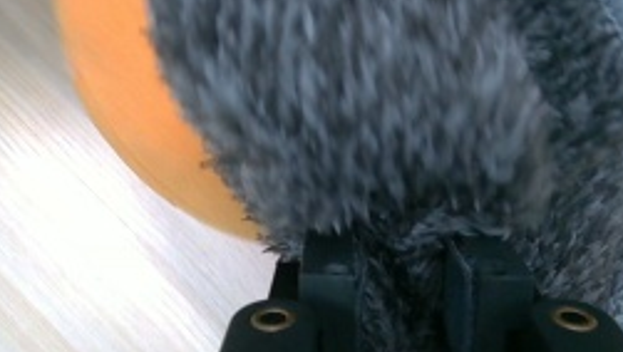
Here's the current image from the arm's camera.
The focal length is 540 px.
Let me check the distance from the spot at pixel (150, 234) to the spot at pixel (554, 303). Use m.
0.141 meters.
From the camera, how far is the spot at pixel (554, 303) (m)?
0.071 meters.
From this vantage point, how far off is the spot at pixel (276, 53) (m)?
0.083 meters.
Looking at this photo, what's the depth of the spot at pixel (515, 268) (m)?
0.074 meters.
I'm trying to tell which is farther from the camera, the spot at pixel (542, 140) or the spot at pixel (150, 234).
The spot at pixel (150, 234).
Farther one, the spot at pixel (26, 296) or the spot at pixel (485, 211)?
The spot at pixel (26, 296).
